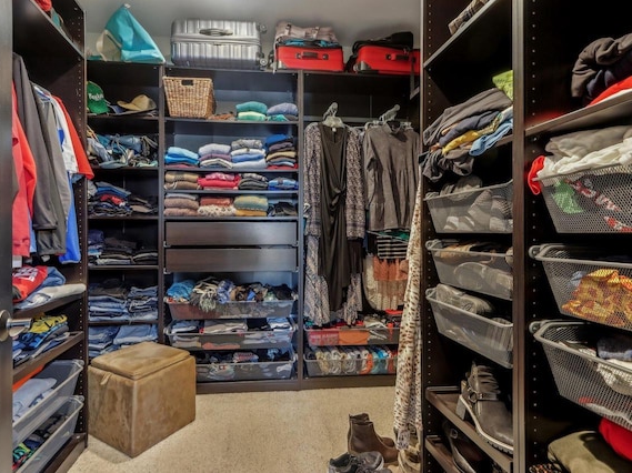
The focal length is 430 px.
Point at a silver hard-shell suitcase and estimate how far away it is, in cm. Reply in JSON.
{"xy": [217, 43], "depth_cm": 275.1}
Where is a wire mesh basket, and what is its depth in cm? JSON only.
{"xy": [474, 330], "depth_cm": 154.4}
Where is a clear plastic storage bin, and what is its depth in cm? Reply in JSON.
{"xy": [230, 339], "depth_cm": 286.0}
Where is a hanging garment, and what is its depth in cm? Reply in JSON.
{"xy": [409, 345], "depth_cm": 192.3}
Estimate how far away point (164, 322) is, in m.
2.933
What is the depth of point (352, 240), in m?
2.929
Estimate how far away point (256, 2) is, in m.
2.792
